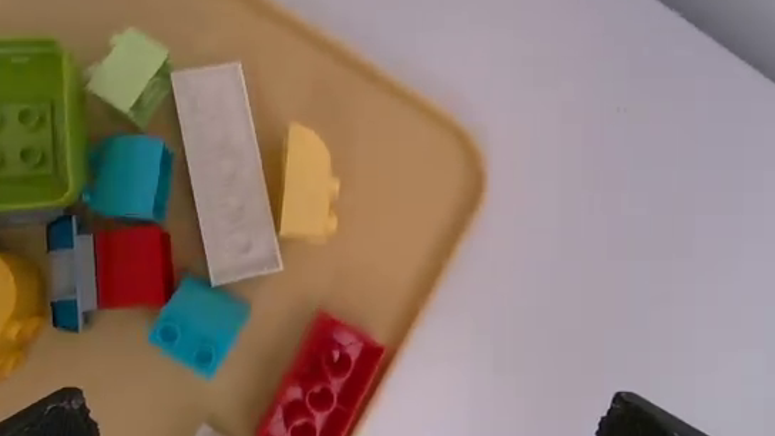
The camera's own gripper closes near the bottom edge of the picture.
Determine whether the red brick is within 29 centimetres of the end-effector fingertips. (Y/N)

Y.

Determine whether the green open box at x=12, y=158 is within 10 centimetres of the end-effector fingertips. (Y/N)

N.

